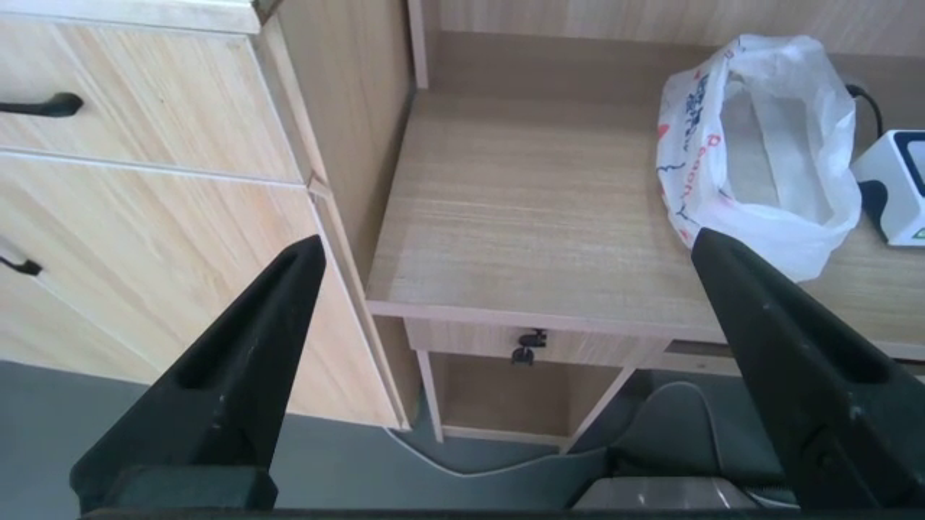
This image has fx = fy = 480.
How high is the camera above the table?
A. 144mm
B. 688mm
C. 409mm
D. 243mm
C.
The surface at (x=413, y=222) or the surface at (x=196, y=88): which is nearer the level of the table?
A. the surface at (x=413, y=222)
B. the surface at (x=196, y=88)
A.
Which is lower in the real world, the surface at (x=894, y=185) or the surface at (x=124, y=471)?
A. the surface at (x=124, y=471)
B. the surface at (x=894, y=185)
B.
